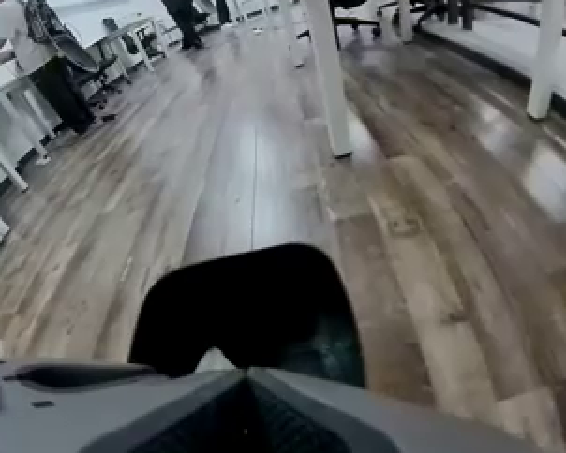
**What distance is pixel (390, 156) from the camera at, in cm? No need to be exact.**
Pixel (390, 156) appears at a camera distance of 79 centimetres.

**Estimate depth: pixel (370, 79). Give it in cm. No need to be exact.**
From the lens, pixel (370, 79) is about 122 centimetres away.

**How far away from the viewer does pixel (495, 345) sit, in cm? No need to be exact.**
The distance between the lens and pixel (495, 345) is 39 centimetres.

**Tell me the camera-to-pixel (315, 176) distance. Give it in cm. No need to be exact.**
The depth of pixel (315, 176) is 80 centimetres.

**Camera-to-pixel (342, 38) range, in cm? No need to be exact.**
Pixel (342, 38) lies at roughly 188 centimetres from the camera.

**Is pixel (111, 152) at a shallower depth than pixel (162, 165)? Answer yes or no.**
No.

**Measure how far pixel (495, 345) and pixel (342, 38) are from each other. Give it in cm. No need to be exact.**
The real-world distance between pixel (495, 345) and pixel (342, 38) is approximately 217 centimetres.

